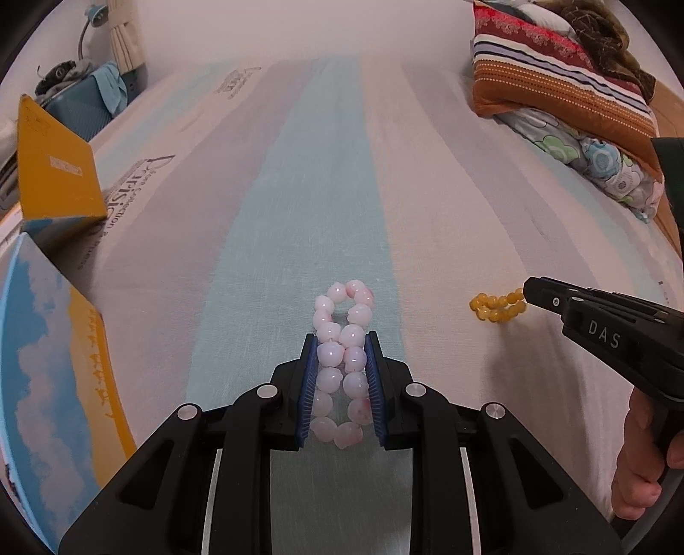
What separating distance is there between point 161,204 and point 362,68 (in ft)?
2.506

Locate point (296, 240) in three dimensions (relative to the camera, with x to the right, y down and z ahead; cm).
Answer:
(-3.8, -3.6, 22.7)

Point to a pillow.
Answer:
[564, 84]

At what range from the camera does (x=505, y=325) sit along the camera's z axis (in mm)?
185

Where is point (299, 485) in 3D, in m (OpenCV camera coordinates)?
(-0.024, 0.120, 0.118)

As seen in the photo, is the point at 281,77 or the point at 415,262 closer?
the point at 415,262

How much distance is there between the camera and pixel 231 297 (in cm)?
18.9

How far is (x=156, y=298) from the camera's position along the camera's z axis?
0.184 m

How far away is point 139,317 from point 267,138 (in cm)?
32.4

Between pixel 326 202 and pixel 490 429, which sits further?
pixel 326 202

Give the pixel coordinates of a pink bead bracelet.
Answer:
(342,359)

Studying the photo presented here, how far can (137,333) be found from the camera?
16.4 centimetres

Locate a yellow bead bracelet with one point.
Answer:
(496, 306)

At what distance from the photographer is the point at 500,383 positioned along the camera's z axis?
0.515ft

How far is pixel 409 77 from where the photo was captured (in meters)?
0.631

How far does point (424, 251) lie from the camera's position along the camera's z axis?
0.227 m

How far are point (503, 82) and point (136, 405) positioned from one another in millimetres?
883

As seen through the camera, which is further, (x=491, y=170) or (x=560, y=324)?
(x=491, y=170)

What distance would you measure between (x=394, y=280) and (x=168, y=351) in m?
0.183

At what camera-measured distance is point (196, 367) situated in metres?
0.155
